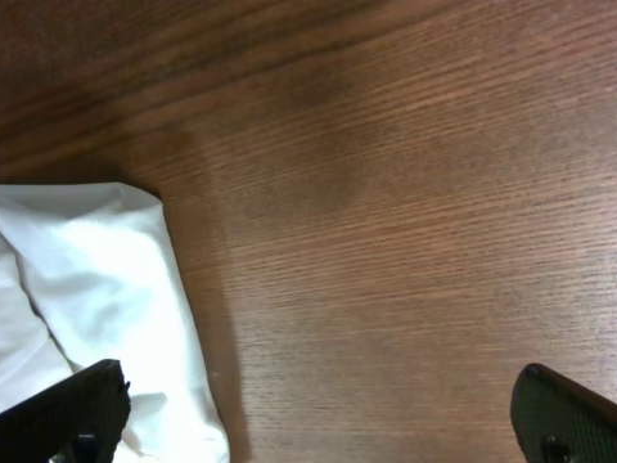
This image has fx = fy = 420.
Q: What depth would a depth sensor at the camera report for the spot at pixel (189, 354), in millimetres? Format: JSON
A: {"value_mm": 211}
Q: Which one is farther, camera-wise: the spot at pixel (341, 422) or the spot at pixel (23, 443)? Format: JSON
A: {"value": "spot at pixel (341, 422)"}
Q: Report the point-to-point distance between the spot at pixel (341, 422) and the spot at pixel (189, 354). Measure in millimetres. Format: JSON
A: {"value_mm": 86}
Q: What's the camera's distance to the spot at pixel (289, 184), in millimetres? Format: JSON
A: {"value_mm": 177}
